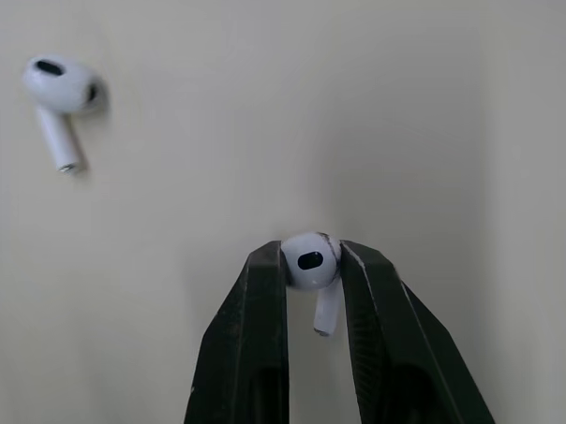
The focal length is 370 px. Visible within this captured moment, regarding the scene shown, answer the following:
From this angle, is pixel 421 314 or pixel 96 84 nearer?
pixel 421 314

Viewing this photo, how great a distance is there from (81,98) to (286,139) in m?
0.06

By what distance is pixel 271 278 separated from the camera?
0.248 feet

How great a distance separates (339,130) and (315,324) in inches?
2.23

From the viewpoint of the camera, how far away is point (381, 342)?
0.06 meters

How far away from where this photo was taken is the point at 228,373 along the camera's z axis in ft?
0.20

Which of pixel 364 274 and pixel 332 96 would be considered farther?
pixel 332 96

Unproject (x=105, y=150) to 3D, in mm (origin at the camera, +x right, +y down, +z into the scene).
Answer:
(-55, -19, 113)

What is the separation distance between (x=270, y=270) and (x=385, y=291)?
0.02m

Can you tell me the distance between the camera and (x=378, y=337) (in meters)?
0.07

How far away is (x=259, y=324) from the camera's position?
2.58 inches

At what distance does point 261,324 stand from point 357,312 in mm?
23

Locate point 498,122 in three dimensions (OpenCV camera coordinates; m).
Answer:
(0.064, -0.027, 0.107)

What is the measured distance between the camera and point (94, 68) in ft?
0.35

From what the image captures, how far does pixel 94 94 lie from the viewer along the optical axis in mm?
108

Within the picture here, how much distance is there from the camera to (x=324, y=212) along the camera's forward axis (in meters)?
0.11

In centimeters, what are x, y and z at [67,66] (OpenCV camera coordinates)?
(-6.1, -4.1, 10.2)

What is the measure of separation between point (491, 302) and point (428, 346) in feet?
0.23

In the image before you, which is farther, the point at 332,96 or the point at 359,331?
the point at 332,96

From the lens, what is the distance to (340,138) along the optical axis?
0.11 meters

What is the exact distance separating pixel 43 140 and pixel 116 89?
0.095 ft
